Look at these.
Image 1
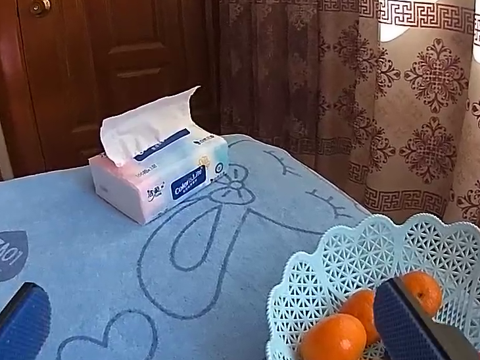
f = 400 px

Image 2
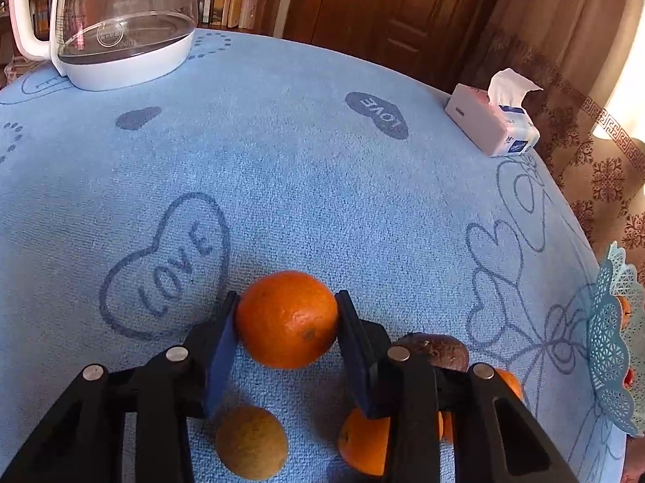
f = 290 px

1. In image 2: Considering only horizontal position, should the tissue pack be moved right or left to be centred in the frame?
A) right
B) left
B) left
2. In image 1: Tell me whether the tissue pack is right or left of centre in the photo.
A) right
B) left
B) left
